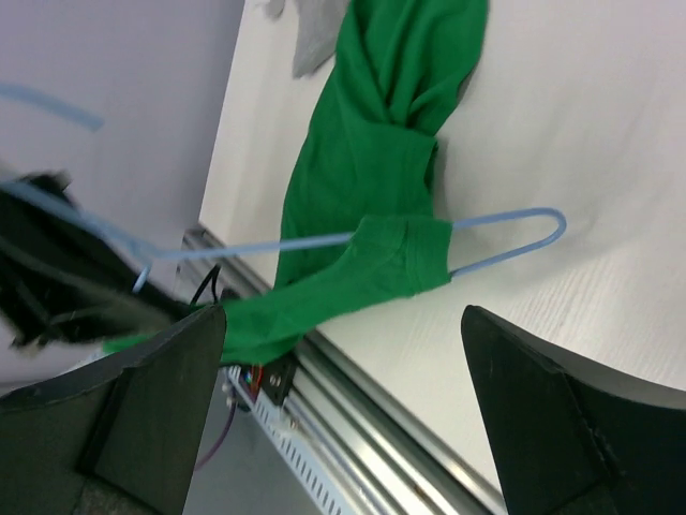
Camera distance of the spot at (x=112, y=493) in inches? 3.1in
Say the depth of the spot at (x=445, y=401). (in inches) 13.0in
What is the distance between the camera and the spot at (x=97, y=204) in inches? 26.0in
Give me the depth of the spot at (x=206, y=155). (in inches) 28.9in
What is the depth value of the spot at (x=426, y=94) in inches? 13.9in
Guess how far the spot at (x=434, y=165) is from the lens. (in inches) 13.8in
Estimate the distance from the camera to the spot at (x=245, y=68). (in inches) 24.4in
